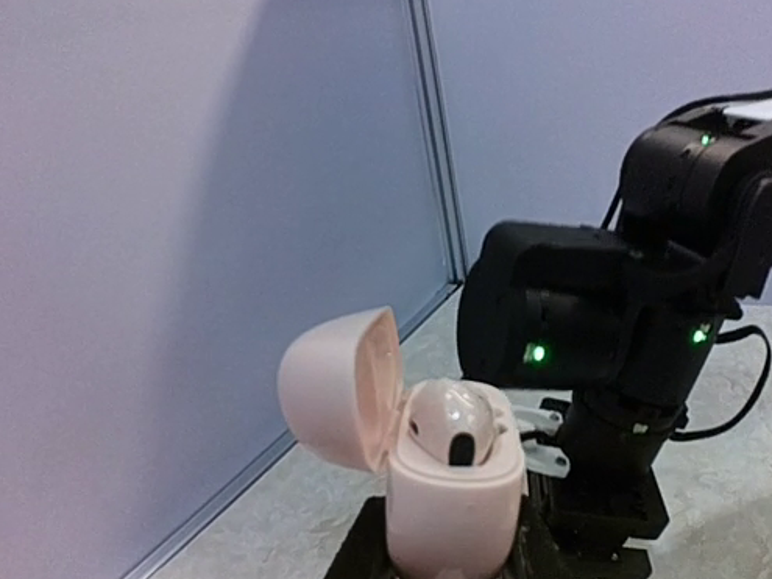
> Planning a pinch grasp on the earbud near [451, 423]: how wide is it? Tell me briefly.
Looks like 1.2 centimeters.
> Find the real distance, not the image one, between the earbud near [451, 423] and the charging case near [343, 397]. Answer in a sentence.
It comes to 1.5 centimeters.
